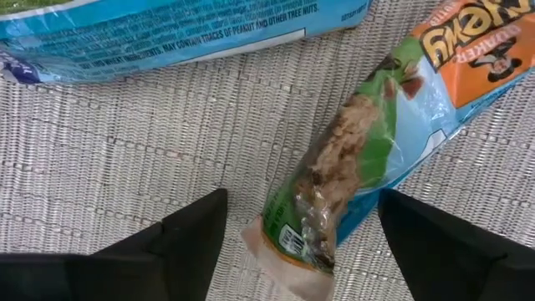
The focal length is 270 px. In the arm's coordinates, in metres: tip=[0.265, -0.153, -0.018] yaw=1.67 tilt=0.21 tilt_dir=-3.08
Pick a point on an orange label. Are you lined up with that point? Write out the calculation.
Orange label: at (476, 34)
Where the gripper would land: (295, 200)
Gap right in the image: about 0.059 m
Gap up in the image: about 0.060 m
Image right, in the arm's axes = (cos(yaw), sin(yaw)) = (cos(1.67), sin(1.67)) = (-0.099, 0.995)
Image up, in the arm's axes = (-sin(yaw), cos(yaw)) = (-0.995, -0.099)
Move = gap right * image right + gap up * image up = 0.059 * (-0.099, 0.995) + 0.060 * (-0.995, -0.099) = (-0.066, 0.053) m
Goal = tip + move = (0.265, -0.153) + (-0.066, 0.053) = (0.199, -0.100) m
Distance to move = sqrt((-0.066)^2 + 0.053^2) = 0.085 m
Lined up (within 0.02 m)? 0.085 >= 0.02, so no
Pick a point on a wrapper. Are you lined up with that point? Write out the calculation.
Wrapper: at (463, 58)
Where the gripper would land: (295, 200)
Gap right in the image: about 0.055 m
Gap up in the image: about 0.053 m
Image right, in the arm's axes = (cos(yaw), sin(yaw)) = (cos(1.67), sin(1.67)) = (-0.099, 0.995)
Image up, in the arm's axes = (-sin(yaw), cos(yaw)) = (-0.995, -0.099)
Move = gap right * image right + gap up * image up = 0.055 * (-0.099, 0.995) + 0.053 * (-0.995, -0.099) = (-0.058, 0.049) m
Goal = tip + move = (0.265, -0.153) + (-0.058, 0.049) = (0.207, -0.104) m
Distance to move = sqrt((-0.058)^2 + 0.049^2) = 0.076 m
Lined up (within 0.02 m)? 0.076 >= 0.02, so no
